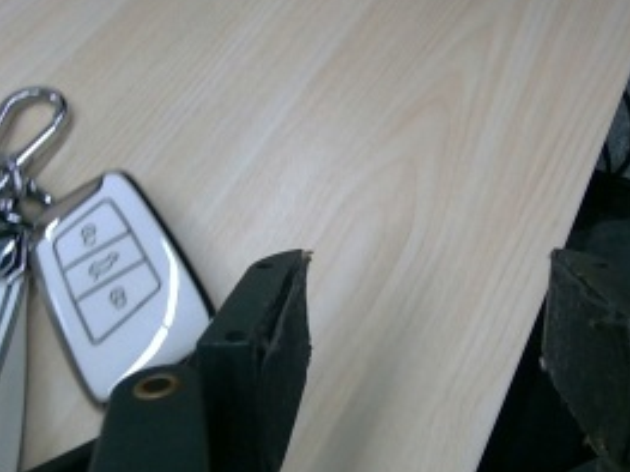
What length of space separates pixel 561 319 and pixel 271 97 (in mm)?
143

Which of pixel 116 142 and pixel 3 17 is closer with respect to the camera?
pixel 116 142

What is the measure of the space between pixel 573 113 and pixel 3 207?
0.664 ft

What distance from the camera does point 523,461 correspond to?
21.5 centimetres

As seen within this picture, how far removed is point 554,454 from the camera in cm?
21.4

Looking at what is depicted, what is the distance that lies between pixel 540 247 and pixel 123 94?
0.16m

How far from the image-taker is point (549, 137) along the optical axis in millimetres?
192

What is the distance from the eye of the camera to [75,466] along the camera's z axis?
2.73 inches

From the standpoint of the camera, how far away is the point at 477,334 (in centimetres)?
16.0

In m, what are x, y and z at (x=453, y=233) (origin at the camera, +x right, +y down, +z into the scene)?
(0.048, -0.001, 0.176)

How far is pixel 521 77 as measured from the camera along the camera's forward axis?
204mm

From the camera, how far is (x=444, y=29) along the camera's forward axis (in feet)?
0.71

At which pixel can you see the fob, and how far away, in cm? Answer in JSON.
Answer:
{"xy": [106, 281], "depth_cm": 15.3}

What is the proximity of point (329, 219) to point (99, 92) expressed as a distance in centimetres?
9.7

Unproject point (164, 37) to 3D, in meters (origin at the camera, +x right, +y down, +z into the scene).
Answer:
(-0.057, -0.077, 0.213)

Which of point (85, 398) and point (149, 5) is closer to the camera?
point (85, 398)

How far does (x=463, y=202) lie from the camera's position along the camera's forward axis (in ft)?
0.59

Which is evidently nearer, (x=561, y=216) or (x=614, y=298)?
(x=614, y=298)
